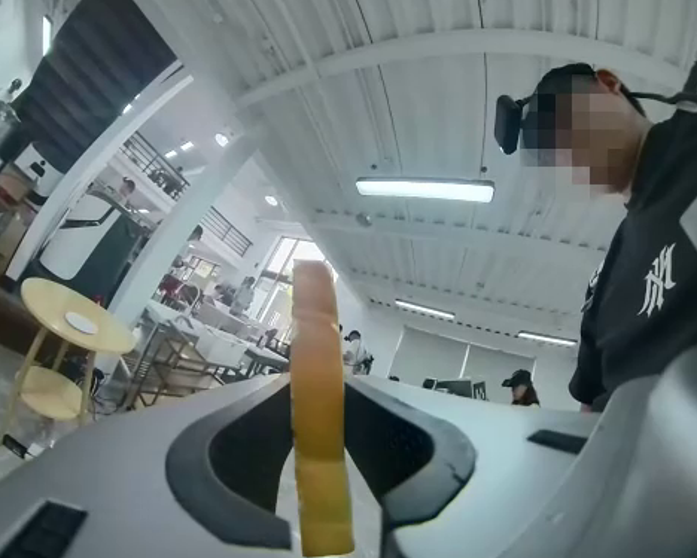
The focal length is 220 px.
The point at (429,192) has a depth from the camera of 172.7 cm.
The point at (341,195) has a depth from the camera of 263.5 cm.
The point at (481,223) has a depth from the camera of 222.8 cm.
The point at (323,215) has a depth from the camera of 306.2 cm.
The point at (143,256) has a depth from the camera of 130.6 cm.
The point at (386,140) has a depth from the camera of 174.7 cm.
